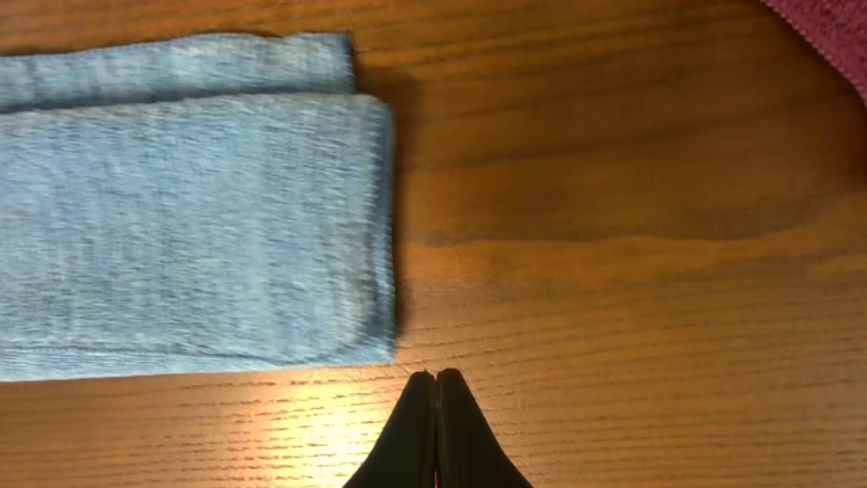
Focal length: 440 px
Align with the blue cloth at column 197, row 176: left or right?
left
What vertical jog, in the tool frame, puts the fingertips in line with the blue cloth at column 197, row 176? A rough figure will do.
up by 0.03 meters
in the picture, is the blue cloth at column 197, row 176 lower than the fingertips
no
